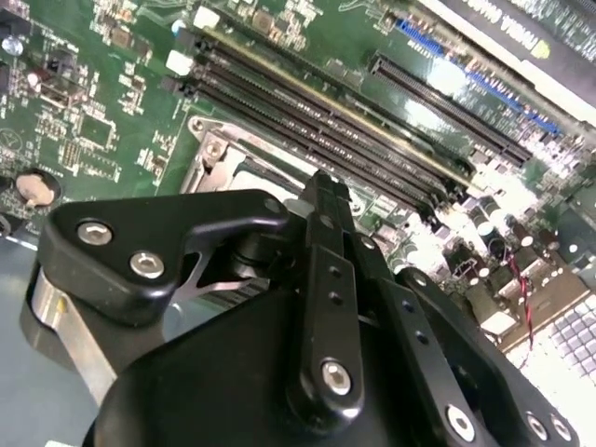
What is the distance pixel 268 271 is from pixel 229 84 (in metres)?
0.099

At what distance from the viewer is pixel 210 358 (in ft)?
0.206

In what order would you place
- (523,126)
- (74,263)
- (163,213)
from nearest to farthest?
(74,263), (163,213), (523,126)

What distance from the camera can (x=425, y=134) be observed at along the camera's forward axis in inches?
7.05

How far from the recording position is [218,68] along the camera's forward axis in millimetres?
164

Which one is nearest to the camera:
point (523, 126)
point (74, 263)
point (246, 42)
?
point (74, 263)

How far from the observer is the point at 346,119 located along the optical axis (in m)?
0.177

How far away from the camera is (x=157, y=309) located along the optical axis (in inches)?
2.80

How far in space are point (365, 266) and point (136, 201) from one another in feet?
0.210

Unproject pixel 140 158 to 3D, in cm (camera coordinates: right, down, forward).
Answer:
(-8.3, -3.3, 19.5)

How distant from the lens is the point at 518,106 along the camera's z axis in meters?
0.161

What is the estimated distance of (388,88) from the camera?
0.554 ft

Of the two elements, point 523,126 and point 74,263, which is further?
point 523,126

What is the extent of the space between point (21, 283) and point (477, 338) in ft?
0.754

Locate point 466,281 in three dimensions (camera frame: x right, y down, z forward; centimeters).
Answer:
(10.7, 3.8, 23.2)

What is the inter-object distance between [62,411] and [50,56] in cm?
16.3

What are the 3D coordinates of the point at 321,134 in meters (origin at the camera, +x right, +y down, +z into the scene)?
(0.012, -0.042, 0.179)

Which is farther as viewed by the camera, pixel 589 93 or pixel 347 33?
pixel 347 33

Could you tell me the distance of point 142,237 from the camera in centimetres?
7.7

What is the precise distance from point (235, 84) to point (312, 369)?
141 mm

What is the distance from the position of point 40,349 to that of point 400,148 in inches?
6.37

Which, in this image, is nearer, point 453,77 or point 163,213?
point 163,213

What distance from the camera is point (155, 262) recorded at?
0.240ft
